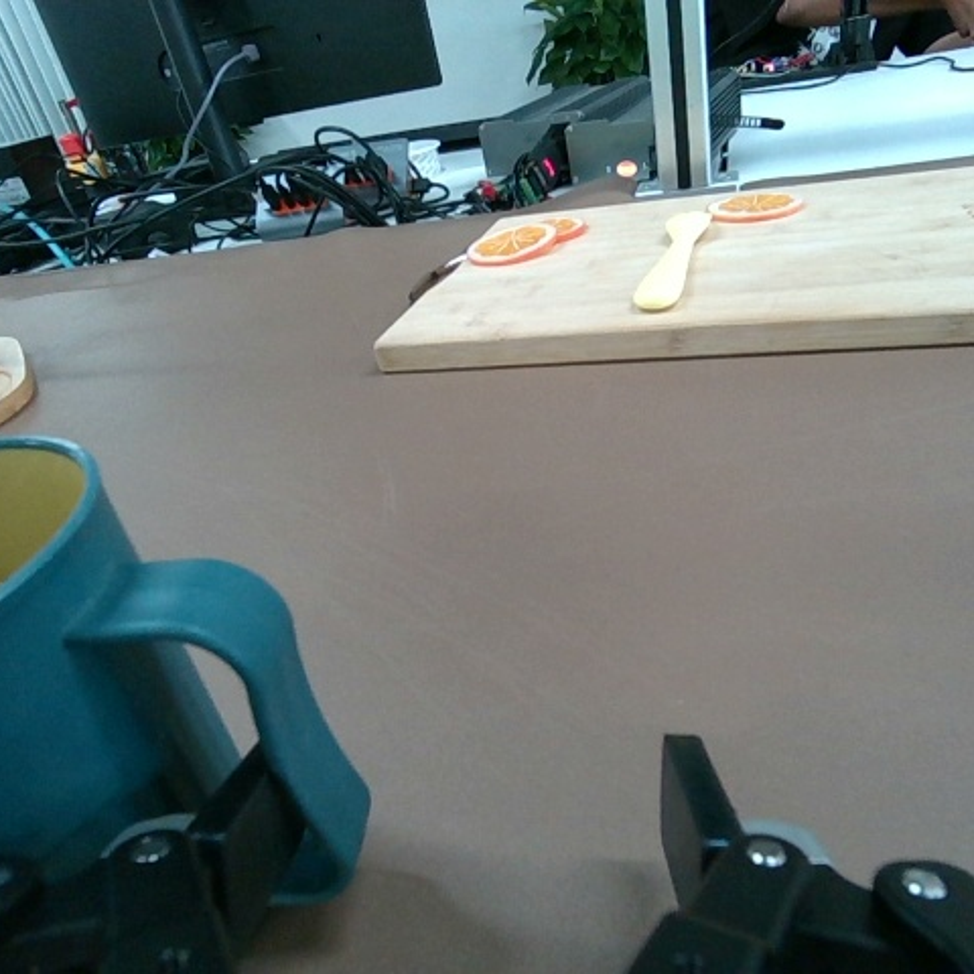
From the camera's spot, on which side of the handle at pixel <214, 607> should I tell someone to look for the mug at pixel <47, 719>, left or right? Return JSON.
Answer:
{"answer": "left"}
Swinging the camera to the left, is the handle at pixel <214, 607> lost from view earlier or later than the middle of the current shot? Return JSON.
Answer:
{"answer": "later"}
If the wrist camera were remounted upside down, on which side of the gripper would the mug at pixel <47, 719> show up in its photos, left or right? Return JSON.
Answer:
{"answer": "right"}
